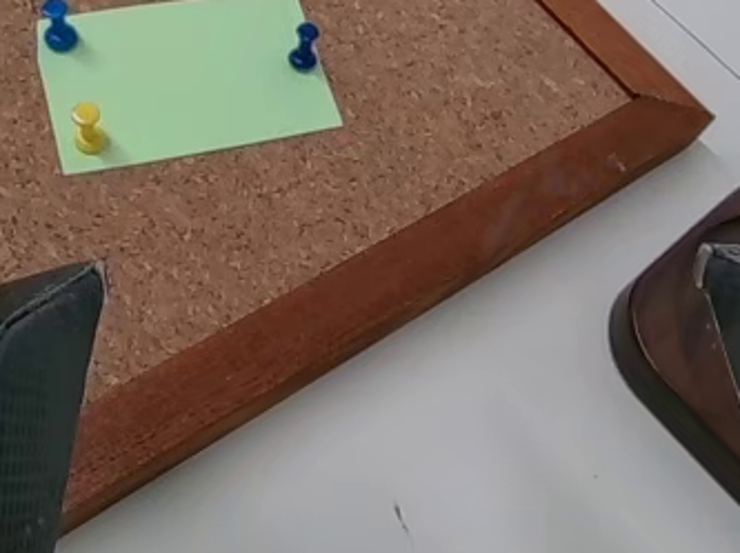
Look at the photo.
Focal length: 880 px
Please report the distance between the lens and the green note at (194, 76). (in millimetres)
Approx. 229 millimetres
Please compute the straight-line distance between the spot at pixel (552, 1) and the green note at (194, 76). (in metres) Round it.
Approx. 0.12 metres
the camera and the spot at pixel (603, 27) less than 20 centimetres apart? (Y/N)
N
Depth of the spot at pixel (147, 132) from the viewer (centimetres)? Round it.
Approx. 22 centimetres
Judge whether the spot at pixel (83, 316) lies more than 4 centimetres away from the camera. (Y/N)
Y
